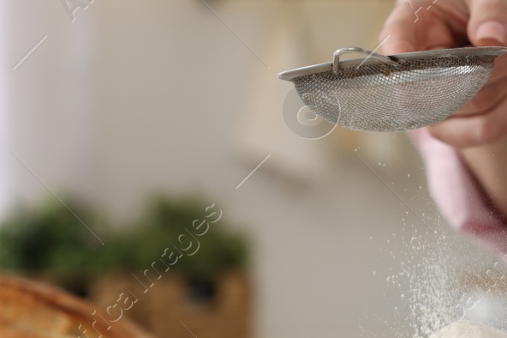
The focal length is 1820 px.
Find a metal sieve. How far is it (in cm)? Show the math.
Location: (391, 86)
Edges: (298, 94), (490, 75)
Size in pixels = sqrt((490 - 298)^2 + (94 - 75)^2) = 193 px
Actual size: about 11.0 cm
Depth = focal length * actual size / size in pixels = 1820 * 11.0 / 193 = 103.7 cm
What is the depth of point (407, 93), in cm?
103.6
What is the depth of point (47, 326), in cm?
134.3
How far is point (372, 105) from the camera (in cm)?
104.8
